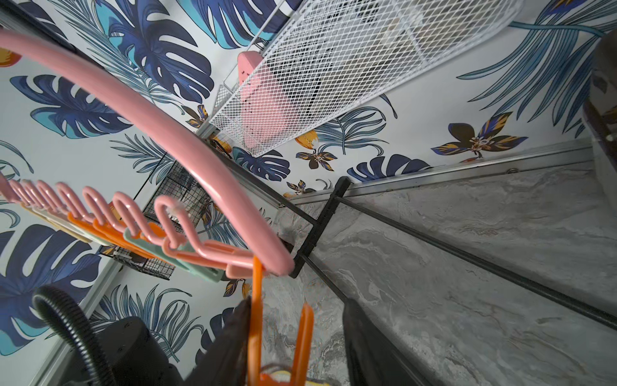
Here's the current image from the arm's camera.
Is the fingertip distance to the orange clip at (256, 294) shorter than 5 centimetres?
yes
